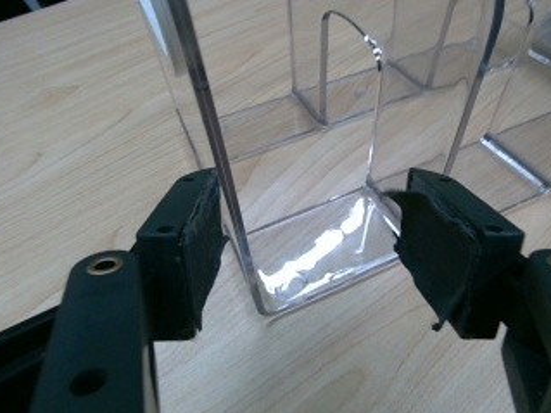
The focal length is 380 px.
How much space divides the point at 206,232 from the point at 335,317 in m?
0.091

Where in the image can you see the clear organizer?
(303, 251)

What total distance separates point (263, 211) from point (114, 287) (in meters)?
0.137

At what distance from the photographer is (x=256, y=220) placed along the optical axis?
197mm

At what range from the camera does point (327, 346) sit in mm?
152

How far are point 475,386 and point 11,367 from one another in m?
0.146

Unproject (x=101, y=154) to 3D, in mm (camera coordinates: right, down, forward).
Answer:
(-111, -33, 243)

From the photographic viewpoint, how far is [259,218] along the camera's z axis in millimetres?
197

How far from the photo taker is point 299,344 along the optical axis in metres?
0.154

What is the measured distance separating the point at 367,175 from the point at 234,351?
0.116 meters

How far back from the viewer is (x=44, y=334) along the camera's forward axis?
69 millimetres

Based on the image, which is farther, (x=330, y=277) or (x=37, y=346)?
(x=330, y=277)

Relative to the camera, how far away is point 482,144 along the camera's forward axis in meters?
0.214

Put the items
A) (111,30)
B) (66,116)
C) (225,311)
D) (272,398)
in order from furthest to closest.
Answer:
1. (111,30)
2. (66,116)
3. (225,311)
4. (272,398)

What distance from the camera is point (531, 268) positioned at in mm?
65

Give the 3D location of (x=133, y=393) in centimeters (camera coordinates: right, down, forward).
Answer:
(-1.8, 2.3, 4.7)

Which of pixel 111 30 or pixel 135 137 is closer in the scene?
pixel 135 137

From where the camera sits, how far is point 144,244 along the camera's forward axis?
7.5 cm
